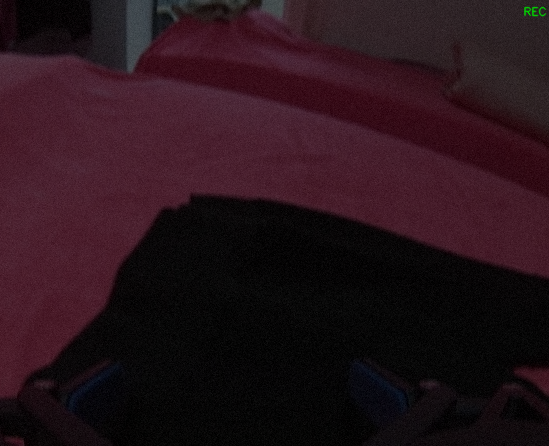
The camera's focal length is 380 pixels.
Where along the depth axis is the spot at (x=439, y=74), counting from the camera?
About 1388 millimetres.

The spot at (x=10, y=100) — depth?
About 390 millimetres.

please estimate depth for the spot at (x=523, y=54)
About 1256 millimetres.

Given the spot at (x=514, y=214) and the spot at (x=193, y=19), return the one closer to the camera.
The spot at (x=514, y=214).

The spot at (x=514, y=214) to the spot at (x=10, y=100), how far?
About 694 millimetres.

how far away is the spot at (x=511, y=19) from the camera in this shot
About 1202 millimetres.

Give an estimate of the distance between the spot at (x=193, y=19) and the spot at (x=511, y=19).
About 1270 millimetres.

